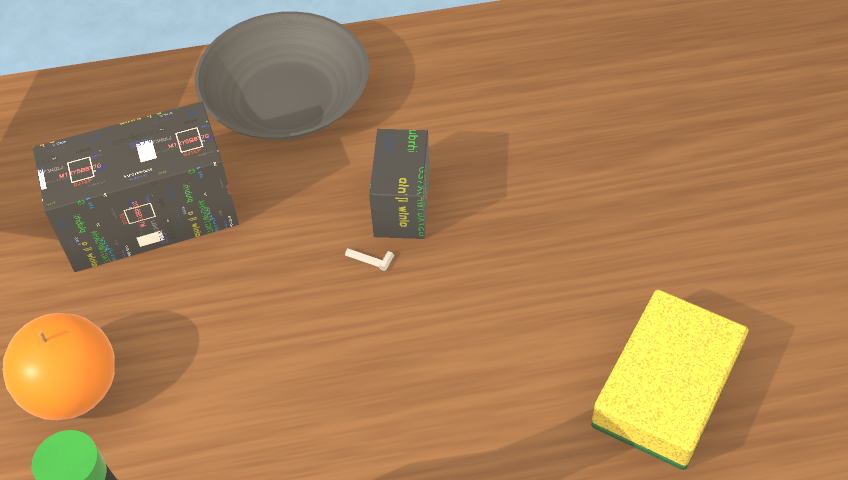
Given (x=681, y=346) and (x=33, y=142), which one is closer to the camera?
(x=681, y=346)

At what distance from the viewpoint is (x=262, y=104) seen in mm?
964

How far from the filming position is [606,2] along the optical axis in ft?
3.380

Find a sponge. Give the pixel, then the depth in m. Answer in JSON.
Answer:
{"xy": [669, 379], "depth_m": 0.766}

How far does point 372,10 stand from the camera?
2.301 metres

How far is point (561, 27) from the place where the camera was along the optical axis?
1.013 m

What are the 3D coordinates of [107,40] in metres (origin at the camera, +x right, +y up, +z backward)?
(-0.631, 0.398, -2.273)

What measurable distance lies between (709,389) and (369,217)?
0.293 meters

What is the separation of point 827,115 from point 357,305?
1.388ft

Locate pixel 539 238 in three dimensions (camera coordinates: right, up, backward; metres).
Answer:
(0.089, 0.001, -0.878)

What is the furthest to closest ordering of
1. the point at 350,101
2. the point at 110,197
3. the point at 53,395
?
the point at 350,101 → the point at 110,197 → the point at 53,395

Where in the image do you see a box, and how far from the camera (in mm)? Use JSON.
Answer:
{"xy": [400, 183], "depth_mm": 844}

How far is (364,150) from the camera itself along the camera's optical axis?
0.935m

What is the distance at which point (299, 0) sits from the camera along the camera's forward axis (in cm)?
232.5

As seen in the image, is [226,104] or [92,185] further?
[226,104]

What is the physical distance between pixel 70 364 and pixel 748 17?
64.7 cm

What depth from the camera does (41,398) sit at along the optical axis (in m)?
0.752

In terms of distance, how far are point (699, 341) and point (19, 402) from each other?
1.515 feet

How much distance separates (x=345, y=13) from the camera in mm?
2298
